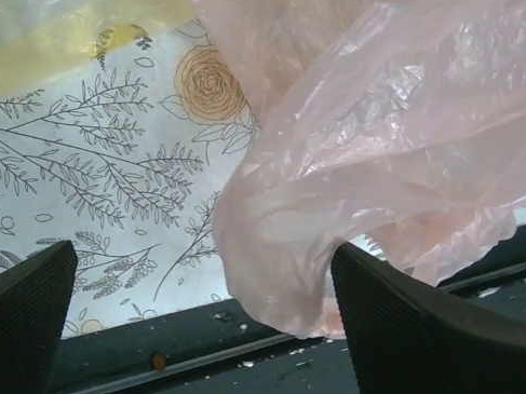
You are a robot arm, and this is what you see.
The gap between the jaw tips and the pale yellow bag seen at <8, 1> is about 147 millimetres.
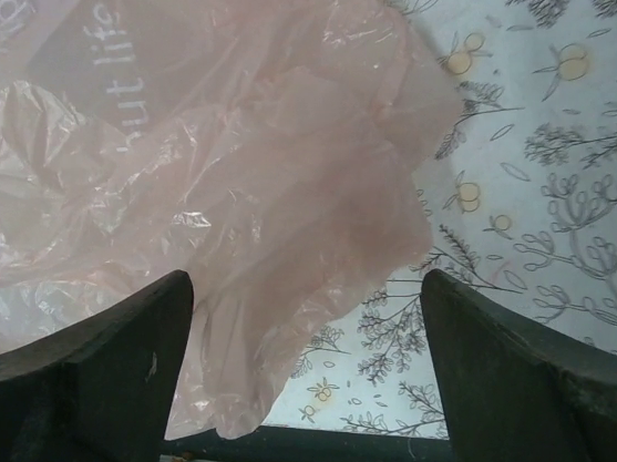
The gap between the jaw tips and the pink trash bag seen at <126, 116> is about 167 millimetres.
